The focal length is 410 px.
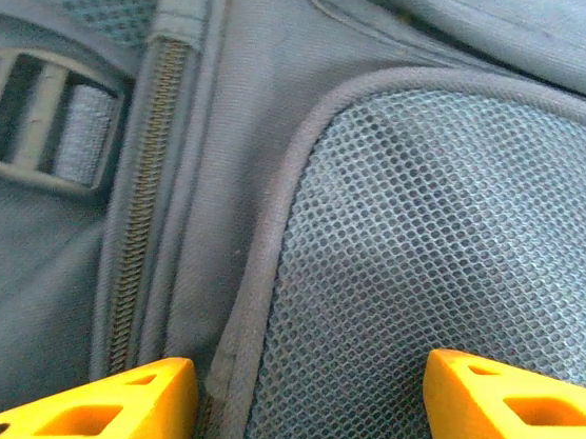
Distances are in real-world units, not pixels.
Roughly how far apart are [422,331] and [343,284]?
0.070 feet

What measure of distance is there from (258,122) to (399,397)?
0.073 meters

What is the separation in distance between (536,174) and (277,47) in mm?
73

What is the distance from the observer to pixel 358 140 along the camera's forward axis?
0.321ft

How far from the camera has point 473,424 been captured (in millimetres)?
68

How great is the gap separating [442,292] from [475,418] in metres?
0.032

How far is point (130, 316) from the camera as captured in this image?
0.307ft

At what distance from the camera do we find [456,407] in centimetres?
7.5

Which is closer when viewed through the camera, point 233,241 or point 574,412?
point 574,412

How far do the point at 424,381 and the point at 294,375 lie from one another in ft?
0.104

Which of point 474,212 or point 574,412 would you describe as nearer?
point 574,412

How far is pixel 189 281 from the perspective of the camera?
9.3 centimetres

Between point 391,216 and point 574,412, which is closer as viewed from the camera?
point 574,412

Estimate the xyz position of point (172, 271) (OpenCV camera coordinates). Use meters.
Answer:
(-0.027, 0.012, 0.094)

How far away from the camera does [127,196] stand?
0.093 metres

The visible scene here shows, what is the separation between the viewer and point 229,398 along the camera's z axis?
86 mm

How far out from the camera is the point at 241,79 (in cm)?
10.1

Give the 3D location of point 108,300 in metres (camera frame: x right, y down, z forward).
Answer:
(-0.041, 0.018, 0.092)

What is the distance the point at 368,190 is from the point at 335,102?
0.88 inches

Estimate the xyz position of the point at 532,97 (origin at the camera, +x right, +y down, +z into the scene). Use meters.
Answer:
(0.061, -0.031, 0.103)

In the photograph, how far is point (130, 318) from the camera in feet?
0.307
